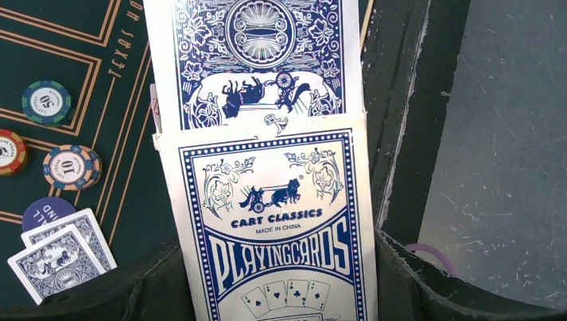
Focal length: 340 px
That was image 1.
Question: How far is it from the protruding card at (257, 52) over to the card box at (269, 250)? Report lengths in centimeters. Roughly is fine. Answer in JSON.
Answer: {"estimate_cm": 6}

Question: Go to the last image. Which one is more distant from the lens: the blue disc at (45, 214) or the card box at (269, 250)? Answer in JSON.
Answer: {"estimate": "blue disc"}

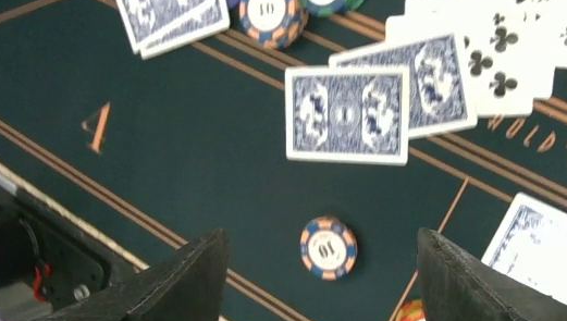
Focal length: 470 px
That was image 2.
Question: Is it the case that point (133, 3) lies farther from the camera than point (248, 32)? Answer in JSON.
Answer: {"estimate": true}

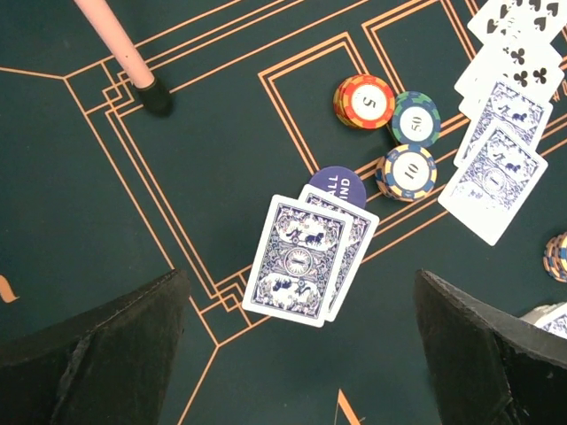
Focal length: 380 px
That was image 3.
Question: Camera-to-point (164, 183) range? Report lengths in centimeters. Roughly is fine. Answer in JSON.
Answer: {"estimate_cm": 28}

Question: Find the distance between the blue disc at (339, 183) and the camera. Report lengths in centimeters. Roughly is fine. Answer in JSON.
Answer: {"estimate_cm": 29}

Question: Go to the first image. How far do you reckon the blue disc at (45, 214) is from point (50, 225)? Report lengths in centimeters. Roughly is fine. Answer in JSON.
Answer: {"estimate_cm": 1}

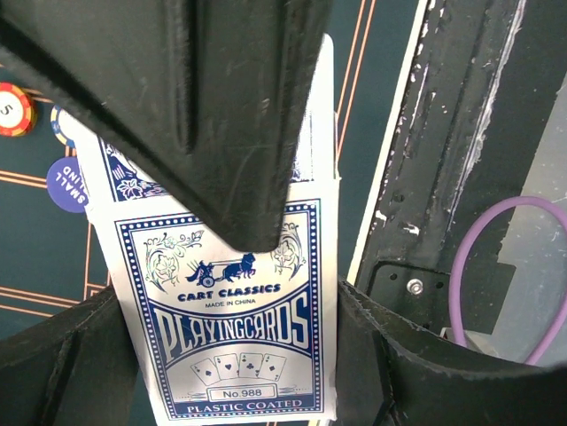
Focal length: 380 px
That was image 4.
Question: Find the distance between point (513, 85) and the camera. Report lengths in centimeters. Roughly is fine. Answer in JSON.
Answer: {"estimate_cm": 30}

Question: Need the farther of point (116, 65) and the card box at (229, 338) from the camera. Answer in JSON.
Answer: {"estimate": "card box at (229, 338)"}

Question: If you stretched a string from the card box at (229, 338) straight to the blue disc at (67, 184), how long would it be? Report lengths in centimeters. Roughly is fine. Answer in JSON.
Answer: {"estimate_cm": 26}

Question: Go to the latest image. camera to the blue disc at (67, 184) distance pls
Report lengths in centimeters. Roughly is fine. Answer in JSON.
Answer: {"estimate_cm": 31}

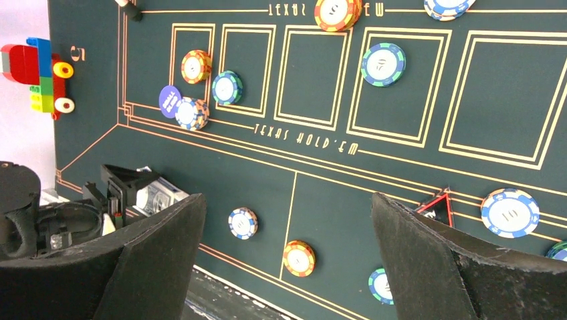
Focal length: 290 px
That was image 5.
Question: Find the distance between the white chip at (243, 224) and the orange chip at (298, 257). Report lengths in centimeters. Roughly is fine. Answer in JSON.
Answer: {"estimate_cm": 8}

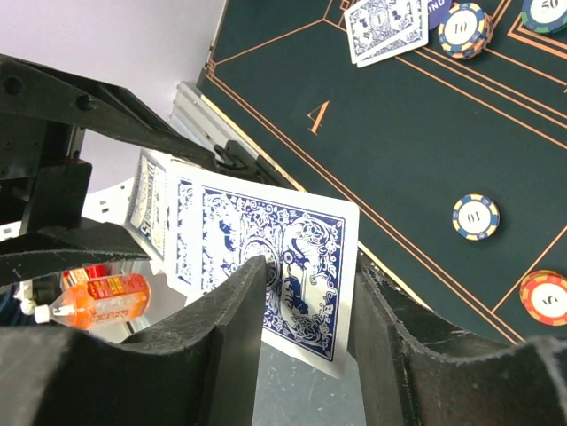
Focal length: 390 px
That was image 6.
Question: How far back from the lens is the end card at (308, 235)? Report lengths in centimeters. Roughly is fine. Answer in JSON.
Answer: {"estimate_cm": 14}

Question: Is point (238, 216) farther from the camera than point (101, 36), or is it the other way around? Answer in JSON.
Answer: {"estimate": "point (101, 36)"}

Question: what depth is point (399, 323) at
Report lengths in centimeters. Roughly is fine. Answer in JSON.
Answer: {"estimate_cm": 8}

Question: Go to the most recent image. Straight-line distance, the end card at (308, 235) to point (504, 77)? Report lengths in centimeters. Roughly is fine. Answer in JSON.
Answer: {"estimate_cm": 29}

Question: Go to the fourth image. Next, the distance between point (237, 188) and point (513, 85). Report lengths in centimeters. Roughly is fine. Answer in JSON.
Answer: {"estimate_cm": 30}

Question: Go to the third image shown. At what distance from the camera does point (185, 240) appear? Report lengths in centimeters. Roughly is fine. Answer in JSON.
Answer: {"estimate_cm": 28}

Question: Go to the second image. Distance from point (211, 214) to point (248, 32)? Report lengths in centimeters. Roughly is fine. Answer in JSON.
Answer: {"estimate_cm": 14}

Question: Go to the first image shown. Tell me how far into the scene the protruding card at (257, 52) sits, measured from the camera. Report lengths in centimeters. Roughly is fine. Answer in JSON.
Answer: {"estimate_cm": 10}

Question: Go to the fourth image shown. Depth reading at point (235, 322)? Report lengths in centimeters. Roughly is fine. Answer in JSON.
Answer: {"estimate_cm": 11}

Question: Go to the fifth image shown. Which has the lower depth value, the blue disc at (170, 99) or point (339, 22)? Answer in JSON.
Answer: {"estimate": "point (339, 22)"}

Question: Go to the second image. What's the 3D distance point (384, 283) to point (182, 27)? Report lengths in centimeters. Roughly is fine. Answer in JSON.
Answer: {"estimate_cm": 24}

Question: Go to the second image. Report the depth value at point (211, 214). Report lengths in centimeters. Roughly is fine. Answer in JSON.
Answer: {"estimate_cm": 38}

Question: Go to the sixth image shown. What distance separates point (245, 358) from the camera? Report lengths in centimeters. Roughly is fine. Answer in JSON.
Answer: {"estimate_cm": 10}

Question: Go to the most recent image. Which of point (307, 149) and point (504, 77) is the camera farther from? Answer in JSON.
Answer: {"estimate": "point (307, 149)"}

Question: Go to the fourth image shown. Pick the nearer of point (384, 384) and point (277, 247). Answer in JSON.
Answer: {"estimate": "point (384, 384)"}

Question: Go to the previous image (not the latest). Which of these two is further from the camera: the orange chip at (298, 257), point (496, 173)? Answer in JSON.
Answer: {"estimate": "orange chip at (298, 257)"}

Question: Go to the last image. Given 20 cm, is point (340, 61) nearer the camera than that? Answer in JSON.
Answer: {"estimate": false}

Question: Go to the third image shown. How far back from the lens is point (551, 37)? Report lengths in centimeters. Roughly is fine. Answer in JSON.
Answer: {"estimate_cm": 30}

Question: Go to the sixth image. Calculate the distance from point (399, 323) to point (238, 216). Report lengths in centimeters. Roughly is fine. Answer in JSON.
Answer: {"estimate_cm": 9}

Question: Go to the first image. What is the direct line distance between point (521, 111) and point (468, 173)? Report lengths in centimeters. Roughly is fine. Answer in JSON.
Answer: {"estimate_cm": 10}

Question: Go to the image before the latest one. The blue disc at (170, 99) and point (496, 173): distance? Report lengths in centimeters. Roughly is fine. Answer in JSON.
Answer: {"estimate_cm": 41}

